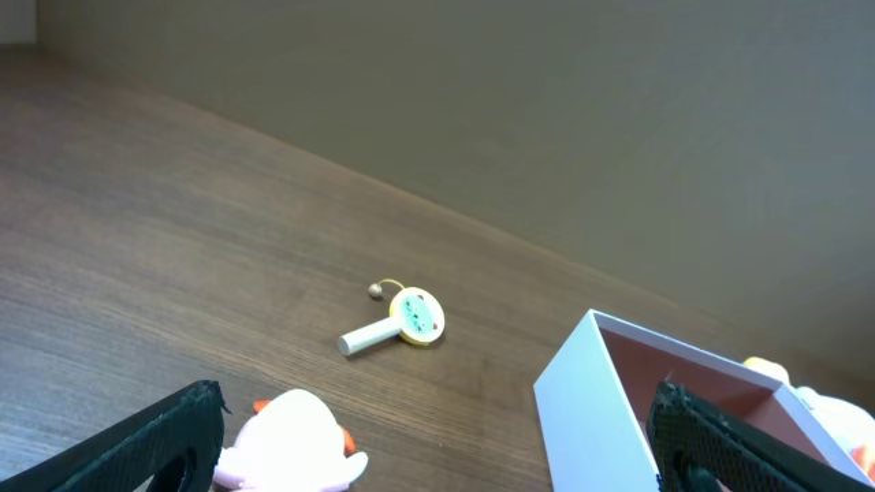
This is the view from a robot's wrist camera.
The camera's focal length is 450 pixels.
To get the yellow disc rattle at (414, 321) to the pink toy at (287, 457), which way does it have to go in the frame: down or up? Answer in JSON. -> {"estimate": "down"}
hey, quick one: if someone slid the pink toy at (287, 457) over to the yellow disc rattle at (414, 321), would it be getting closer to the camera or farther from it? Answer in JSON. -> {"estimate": "farther"}
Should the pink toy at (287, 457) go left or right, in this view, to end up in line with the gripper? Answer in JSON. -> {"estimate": "right"}
